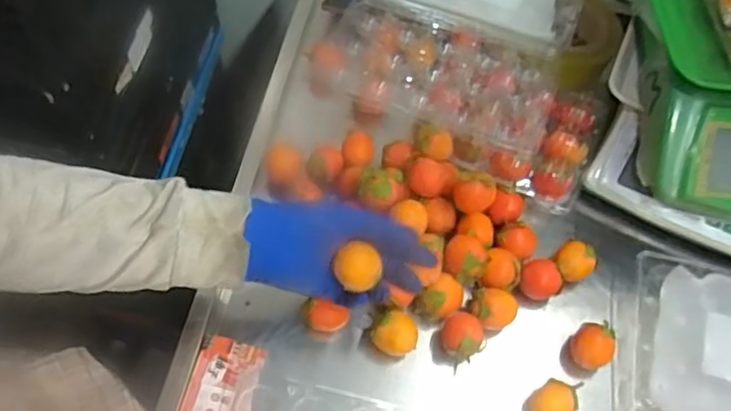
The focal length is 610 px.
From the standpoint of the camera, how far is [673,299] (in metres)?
0.60

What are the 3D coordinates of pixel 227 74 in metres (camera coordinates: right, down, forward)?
(-0.254, -0.239, 1.104)

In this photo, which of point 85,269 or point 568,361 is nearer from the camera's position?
point 85,269

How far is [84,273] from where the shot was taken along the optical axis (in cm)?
40.2

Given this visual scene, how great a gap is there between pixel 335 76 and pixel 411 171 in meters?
0.15

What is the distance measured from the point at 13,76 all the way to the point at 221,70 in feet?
1.99

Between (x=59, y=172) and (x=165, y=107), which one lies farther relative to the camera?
(x=165, y=107)

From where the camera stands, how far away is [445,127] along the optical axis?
2.062 feet

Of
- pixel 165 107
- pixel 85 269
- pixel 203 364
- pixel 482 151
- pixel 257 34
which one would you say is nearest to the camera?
pixel 85 269

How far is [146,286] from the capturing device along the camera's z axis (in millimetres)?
429

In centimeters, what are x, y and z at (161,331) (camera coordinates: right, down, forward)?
(-36.5, 22.5, 106.2)

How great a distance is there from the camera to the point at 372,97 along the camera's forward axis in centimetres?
66.2

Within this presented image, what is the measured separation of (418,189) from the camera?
0.61 meters

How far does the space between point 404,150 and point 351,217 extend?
7.07 inches

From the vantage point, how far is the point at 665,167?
566 mm

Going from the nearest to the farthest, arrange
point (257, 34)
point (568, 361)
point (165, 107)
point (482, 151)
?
point (568, 361) < point (482, 151) < point (165, 107) < point (257, 34)

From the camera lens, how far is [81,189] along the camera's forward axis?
1.320 ft

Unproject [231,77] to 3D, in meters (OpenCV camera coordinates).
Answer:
(-0.247, -0.233, 1.104)

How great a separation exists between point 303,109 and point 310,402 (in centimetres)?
36.6

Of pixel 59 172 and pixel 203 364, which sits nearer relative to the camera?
pixel 59 172

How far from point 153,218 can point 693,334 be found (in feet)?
1.65

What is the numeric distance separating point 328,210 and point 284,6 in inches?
24.30

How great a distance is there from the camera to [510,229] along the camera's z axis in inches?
24.22
